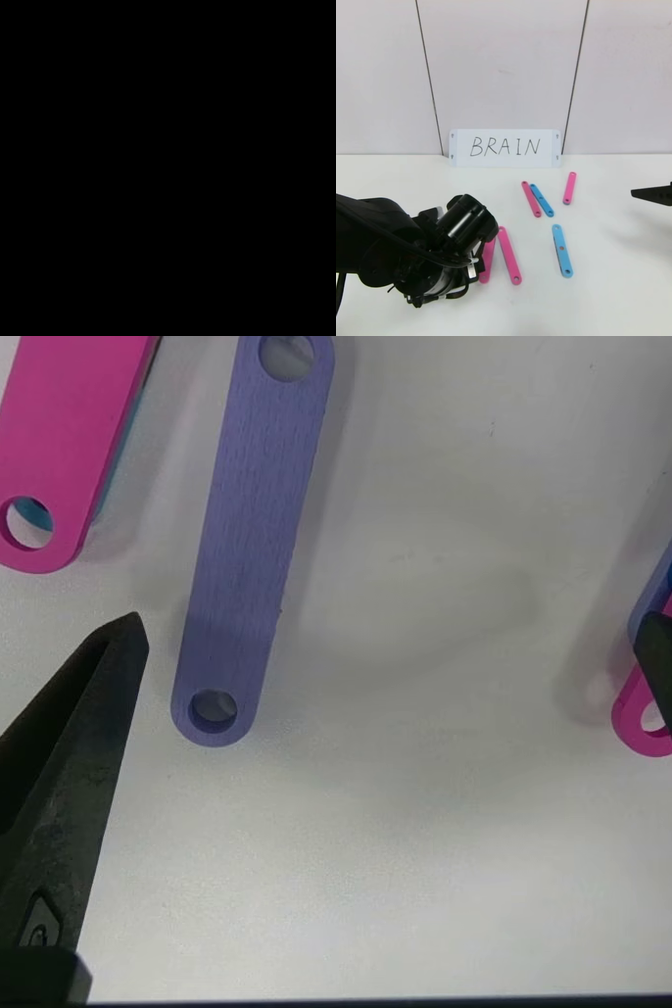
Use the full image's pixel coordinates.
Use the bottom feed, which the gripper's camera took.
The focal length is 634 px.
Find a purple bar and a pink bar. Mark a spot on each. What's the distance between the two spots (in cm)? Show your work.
Purple bar: at (254, 528), depth ~ 12.3 cm
Pink bar: at (67, 431), depth ~ 11.2 cm
Difference across the image ~ 3.5 cm
Depth difference = 12.3 - 11.2 = 1.1 cm
Straight-line distance = sqrt(difference across the image**2 + depth difference**2) = sqrt(3.5**2 + 1.1**2) = 3.7 cm
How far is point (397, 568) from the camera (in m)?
0.135
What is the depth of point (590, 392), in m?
0.129
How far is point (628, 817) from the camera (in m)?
0.158
